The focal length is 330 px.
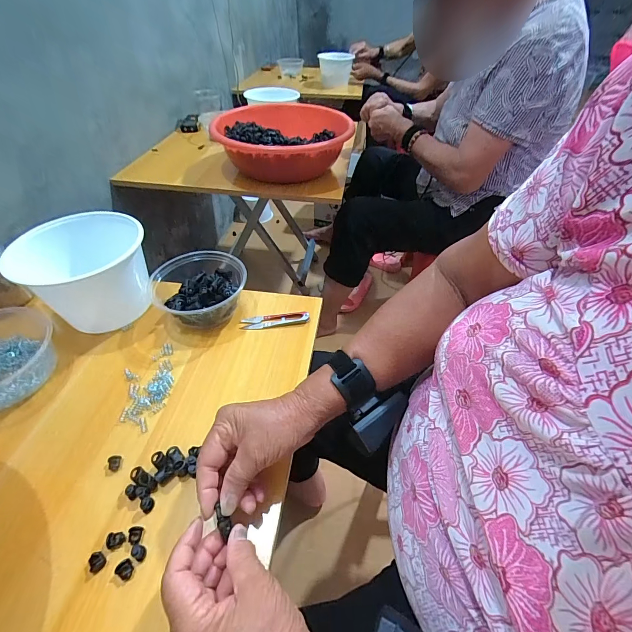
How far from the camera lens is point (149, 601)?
0.281 m

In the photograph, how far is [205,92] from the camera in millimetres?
1022

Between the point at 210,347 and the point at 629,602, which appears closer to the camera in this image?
the point at 629,602

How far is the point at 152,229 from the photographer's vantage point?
106.4 cm

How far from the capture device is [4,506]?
0.324 m

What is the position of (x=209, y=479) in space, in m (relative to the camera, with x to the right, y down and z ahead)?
(-0.094, 0.145, 0.295)

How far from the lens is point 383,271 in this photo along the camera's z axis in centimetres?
135.5

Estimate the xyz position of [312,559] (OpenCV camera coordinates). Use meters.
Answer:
(-0.008, 0.509, 0.693)

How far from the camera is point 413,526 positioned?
0.269 meters

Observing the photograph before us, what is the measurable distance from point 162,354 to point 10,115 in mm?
512

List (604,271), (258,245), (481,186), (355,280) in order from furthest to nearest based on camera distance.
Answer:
1. (258,245)
2. (355,280)
3. (481,186)
4. (604,271)

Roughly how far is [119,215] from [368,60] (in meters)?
1.592

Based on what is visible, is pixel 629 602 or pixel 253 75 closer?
pixel 629 602

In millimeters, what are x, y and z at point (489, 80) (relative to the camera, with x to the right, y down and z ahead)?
(358, -486, 687)

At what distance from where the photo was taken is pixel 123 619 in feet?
0.894

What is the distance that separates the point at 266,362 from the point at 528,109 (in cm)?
71.1

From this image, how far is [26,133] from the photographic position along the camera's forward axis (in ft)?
1.926

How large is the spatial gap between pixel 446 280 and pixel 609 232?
0.522 feet

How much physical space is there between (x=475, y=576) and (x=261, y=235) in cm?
106.5

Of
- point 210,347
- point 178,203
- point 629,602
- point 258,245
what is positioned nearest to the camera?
point 629,602

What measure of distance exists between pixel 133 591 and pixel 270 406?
19.0 cm

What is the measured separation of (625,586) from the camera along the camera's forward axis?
132 mm

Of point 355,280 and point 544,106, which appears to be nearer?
point 544,106
